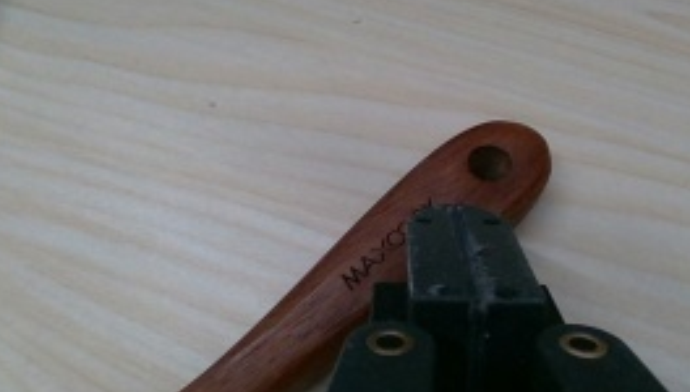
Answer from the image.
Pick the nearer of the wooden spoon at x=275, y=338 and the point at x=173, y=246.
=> The wooden spoon at x=275, y=338
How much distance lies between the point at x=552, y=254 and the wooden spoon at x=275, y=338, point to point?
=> 0.065 meters
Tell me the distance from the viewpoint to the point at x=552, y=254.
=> 0.121 meters
